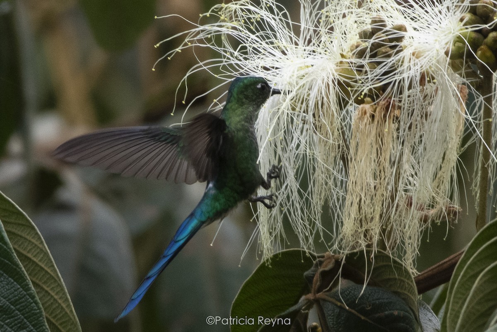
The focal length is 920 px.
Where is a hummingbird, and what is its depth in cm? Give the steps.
Location: (189, 162)
Opposite edges: (57, 157), (280, 92)
Span in pixels = √((280 − 57)² + (157 − 92)²) = 232 px
Actual span ≈ 9.8 cm
Depth = focal length × actual span ÷ span in pixels = 920 × 9.8 ÷ 232 = 38.9 cm
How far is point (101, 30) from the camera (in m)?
0.579
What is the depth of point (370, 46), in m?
0.344
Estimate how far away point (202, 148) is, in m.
0.387
